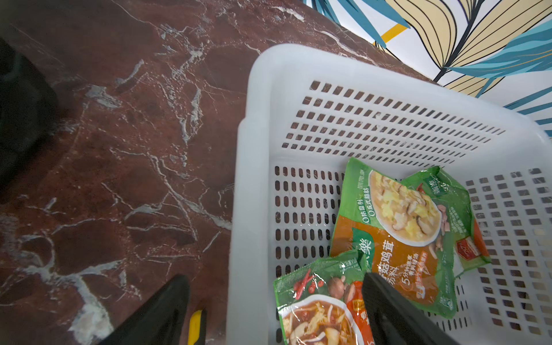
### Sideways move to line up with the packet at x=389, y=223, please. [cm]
right 12.7 cm

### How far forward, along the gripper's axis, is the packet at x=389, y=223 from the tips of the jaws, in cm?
10.5 cm

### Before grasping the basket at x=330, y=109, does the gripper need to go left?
no

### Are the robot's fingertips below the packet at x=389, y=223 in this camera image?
yes

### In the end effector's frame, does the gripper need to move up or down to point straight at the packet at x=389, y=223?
down

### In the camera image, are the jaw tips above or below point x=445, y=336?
above

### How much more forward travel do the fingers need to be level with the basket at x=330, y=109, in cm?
11.5 cm

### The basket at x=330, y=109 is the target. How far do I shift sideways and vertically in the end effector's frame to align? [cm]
right 4.9 cm, then up 5.6 cm

